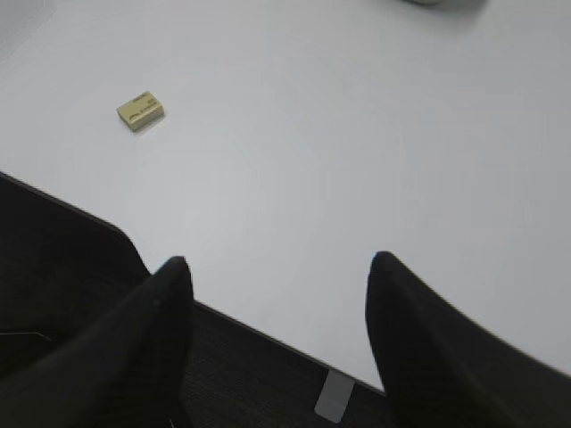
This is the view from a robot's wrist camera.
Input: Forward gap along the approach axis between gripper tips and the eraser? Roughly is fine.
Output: 27 cm.
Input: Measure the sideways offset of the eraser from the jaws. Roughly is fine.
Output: 11 cm left.
